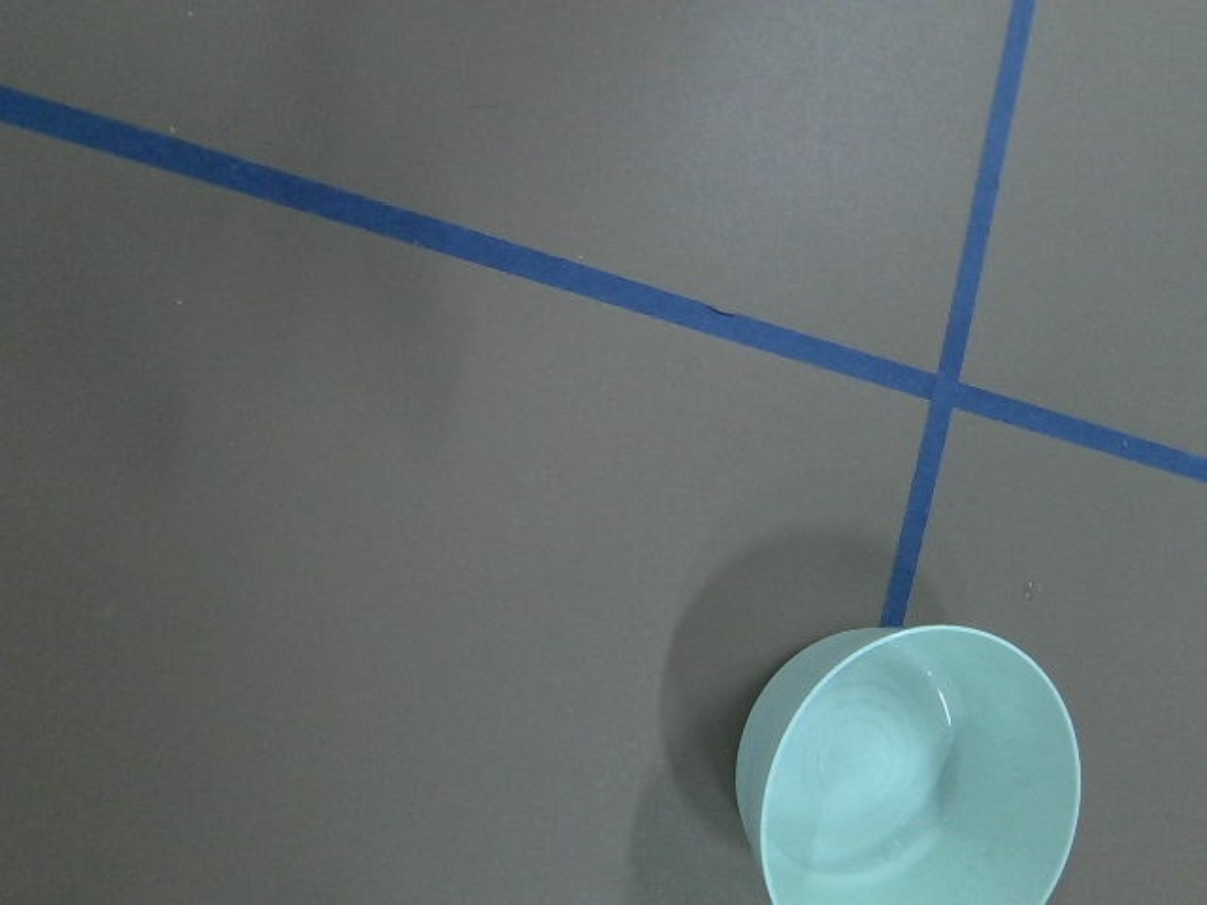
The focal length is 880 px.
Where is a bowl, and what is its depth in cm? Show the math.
Position in the image: (911, 768)
Edge pixels: (738, 765), (1079, 765)
Size in the image = 1079 - 738 = 341 px
Real size: about 11.4 cm
Depth = focal length * real size / size in the image = 880 * 11.4 / 341 = 29.4 cm
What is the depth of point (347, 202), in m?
0.272
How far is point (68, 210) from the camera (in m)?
0.253
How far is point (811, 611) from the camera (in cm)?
31.7
